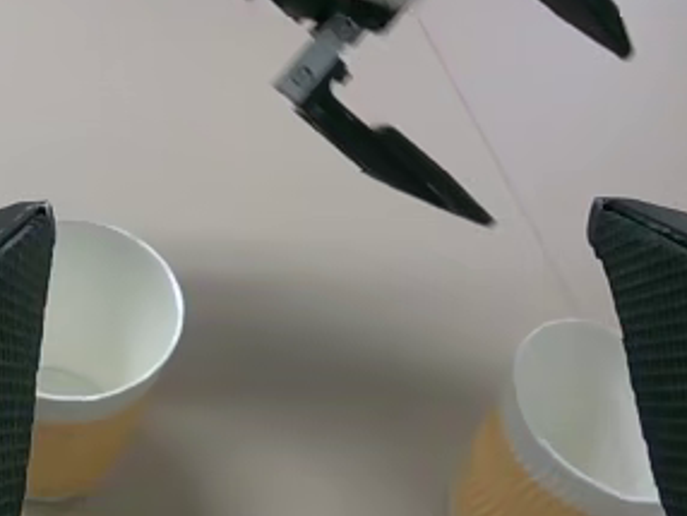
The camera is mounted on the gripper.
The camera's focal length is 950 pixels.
Q1. I need to know if the spot at (97,193) is closer than 7 in to the camera.
A1. Nope

Q2. I need to know if the spot at (239,486) is closer than 28 in to the camera.
A2. Yep

Q3. I need to know if the spot at (188,226) is closer than 9 in to the camera.
A3. Nope

Q4. I need to know if the spot at (676,495) is closer than 2.7 in to the camera.
A4. Nope

Q5. I need to know if the spot at (75,493) is closer than 6.8 in to the camera.
A5. Nope

Q6. I need to know if the spot at (118,212) is closer than 40 in to the camera.
A6. Yep

